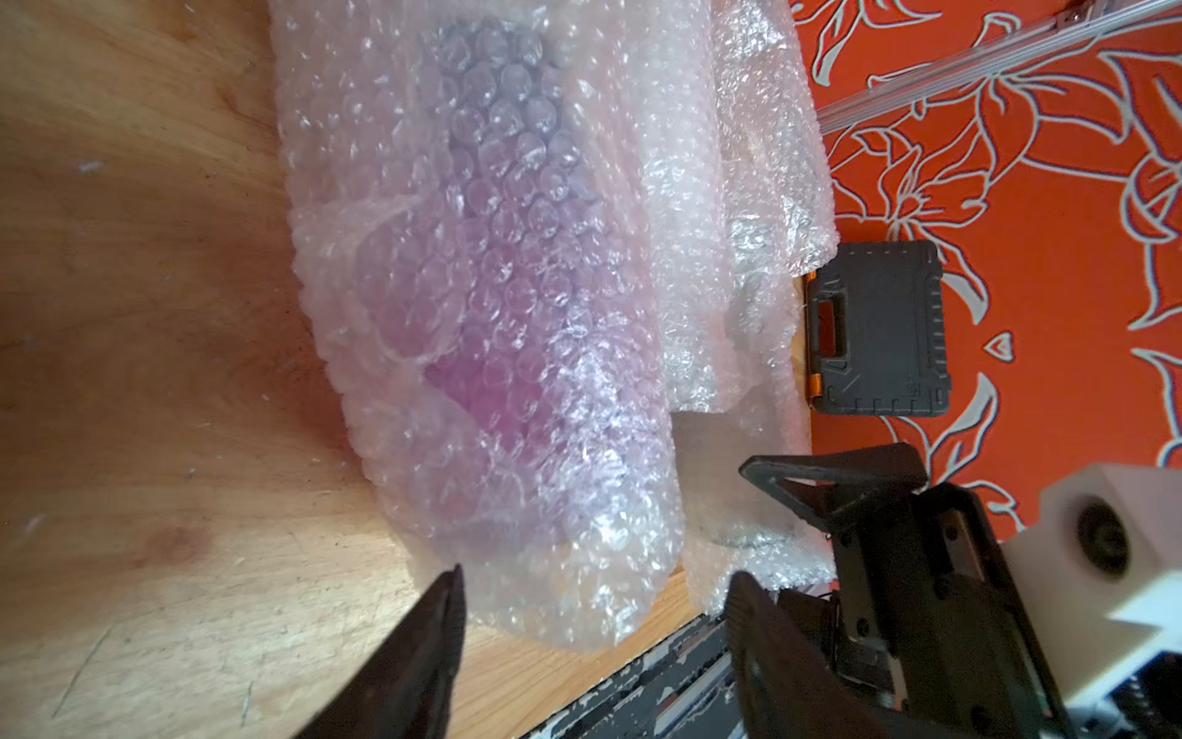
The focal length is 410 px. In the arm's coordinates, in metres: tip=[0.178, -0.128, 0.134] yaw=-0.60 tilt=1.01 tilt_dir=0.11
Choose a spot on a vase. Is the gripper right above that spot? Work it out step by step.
Vase: pixel (486, 358)
Where the gripper would land: (379, 513)
Error right in the picture ~ -0.009 m (measured parallel to the ground, though from here the point appears right of the landing spot)
Error up in the picture ~ 0.052 m
Picture right, in the arm's axes = (cos(yaw), sin(yaw)) = (cos(-0.60), sin(-0.60)) = (0.825, -0.565)
Picture up, in the arm's axes = (-sin(yaw), cos(yaw)) = (0.565, 0.825)
Move = error right * picture right + error up * picture up = -0.009 * (0.825, -0.565) + 0.052 * (0.565, 0.825) = (0.022, 0.048) m
Goal = tip + move = (0.178, -0.128) + (0.022, 0.048) = (0.200, -0.080) m
Distance to move = sqrt(0.022**2 + 0.048**2) = 0.053 m
Lined up (within 0.02 m)? 0.053 >= 0.02, so no
